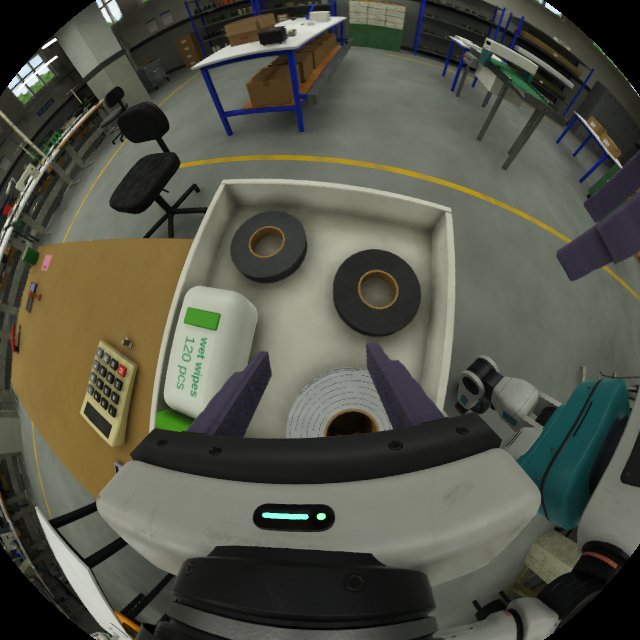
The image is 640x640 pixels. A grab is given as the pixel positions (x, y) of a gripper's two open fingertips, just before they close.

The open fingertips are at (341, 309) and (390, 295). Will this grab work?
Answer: No

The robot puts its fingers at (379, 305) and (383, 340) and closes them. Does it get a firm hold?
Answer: Yes

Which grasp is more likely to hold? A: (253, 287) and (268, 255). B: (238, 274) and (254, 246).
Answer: A

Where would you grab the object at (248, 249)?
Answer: [[232, 268], [261, 252]]

